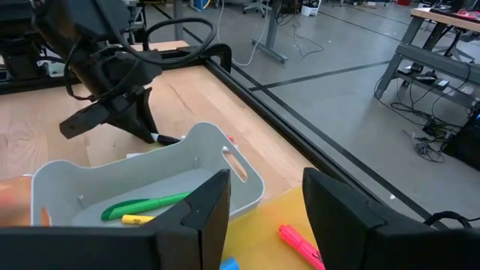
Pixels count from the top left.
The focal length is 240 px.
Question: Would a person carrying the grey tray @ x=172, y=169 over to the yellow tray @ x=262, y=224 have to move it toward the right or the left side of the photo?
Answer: right

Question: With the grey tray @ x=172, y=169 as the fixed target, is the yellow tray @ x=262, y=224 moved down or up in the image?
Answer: up

